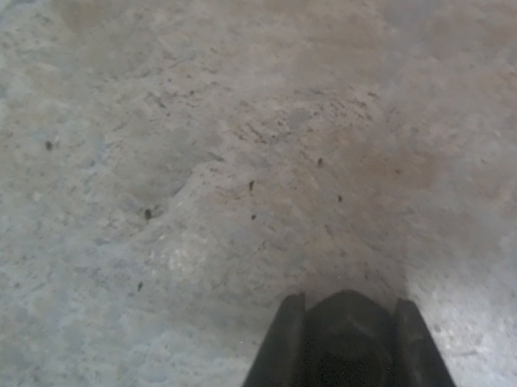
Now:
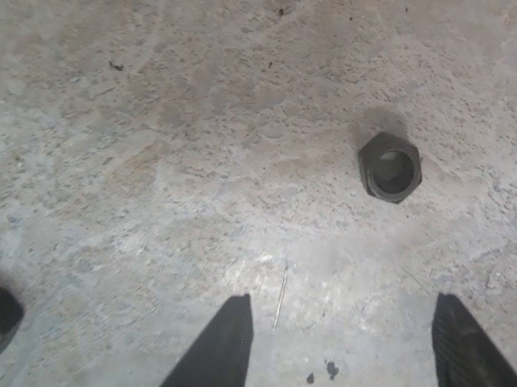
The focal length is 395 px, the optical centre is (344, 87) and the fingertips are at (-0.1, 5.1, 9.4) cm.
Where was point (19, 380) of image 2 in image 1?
out of view
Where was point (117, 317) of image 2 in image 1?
out of view
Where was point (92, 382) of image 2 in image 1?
out of view
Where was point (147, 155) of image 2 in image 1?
out of view
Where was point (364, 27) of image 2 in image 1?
[275, 228]
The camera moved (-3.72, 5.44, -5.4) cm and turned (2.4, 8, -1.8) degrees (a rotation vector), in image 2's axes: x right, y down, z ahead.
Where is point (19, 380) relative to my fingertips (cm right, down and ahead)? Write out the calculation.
Same point in image 1: out of view, so can't triangulate
Depth by eye ≈ 14.0 cm
Right of the camera ≈ -11.6 cm
Down from the camera ≈ 9.7 cm
Offset = (right, down, depth) - fingertips = (-11.6, 9.7, 14.0) - (-0.1, 5.1, 9.4) = (-11.5, 4.6, 4.6) cm
Between the fingers? no
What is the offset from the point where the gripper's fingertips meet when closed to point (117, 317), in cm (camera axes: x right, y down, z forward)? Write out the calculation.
Same point in image 1: out of view, so can't triangulate
Depth by eye ≈ 14.2 cm
Right of the camera ≈ -8.1 cm
Down from the camera ≈ 7.7 cm
Offset = (right, down, depth) - fingertips = (-8.1, 7.7, 14.2) - (-0.1, 5.1, 9.4) = (-8.0, 2.6, 4.8) cm
Between the fingers? no
